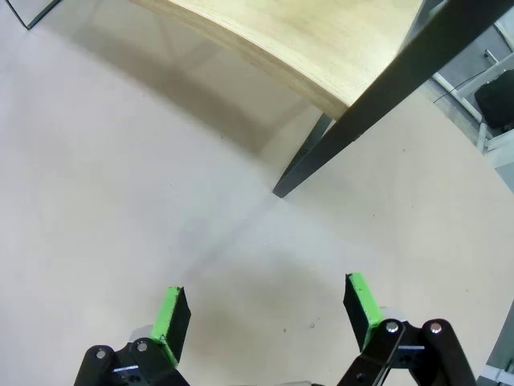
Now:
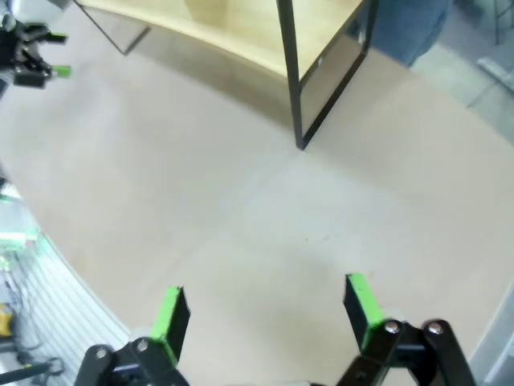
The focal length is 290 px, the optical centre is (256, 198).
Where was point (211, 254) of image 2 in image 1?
hidden
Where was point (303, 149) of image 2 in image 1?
[282, 197]
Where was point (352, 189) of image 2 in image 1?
[350, 256]
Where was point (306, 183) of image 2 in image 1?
[286, 249]
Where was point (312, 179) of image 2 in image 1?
[295, 243]
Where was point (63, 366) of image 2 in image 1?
out of view
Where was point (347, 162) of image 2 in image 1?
[344, 217]
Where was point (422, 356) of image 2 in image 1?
on the gripper
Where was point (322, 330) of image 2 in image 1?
out of view
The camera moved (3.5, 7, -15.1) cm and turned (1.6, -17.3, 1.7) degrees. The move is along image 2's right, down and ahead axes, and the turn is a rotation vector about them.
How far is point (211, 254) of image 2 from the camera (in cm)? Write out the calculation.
Same point in image 1: hidden, so can't triangulate
Depth by eye ≈ 38.8 cm
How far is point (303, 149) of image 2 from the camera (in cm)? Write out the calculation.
Same point in image 1: (282, 197)
Lens distortion: small
Corrected for the turn = (282, 197) rotated by (-1.6, 17.3, -1.7) degrees = (376, 203)
Shift in x = 376 − 303 = 73 px
Pixels from centre = 376 − 256 = 120 px
Depth = (focal length × move right − pixels from centre × move ahead) / shift = (290 × 3.5 − 120 × (-15.1)) / 73 = (1015 − (-1812)) / 73 = 2827 / 73 = 38.7 cm
